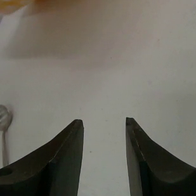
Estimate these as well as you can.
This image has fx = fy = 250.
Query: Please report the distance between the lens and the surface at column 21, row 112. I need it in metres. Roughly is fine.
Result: 0.49 m.
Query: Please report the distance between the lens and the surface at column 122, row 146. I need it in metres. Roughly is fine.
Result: 0.32 m.
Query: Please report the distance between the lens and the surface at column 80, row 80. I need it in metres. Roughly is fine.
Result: 0.41 m.
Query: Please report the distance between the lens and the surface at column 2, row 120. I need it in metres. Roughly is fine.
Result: 0.50 m.
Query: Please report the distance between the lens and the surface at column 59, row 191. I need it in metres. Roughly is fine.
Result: 0.09 m.
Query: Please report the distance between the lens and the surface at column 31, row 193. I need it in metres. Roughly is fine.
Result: 0.06 m.
